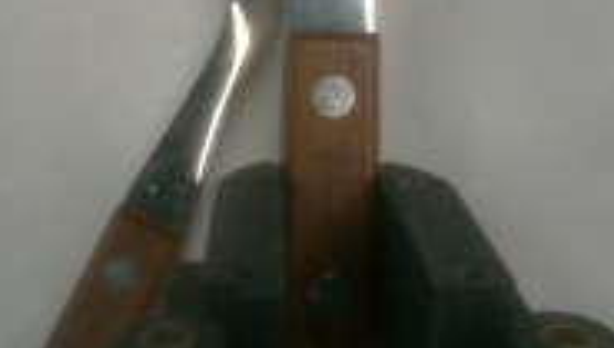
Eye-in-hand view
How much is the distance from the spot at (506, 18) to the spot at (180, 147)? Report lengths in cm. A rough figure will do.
7 cm

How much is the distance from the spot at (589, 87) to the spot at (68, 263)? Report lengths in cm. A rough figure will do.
10 cm

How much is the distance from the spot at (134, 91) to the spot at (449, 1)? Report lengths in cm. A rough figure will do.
6 cm

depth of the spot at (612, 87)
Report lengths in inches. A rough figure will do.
6 in

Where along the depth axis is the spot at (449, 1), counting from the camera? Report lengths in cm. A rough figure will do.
14 cm

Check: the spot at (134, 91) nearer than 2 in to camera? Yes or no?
No

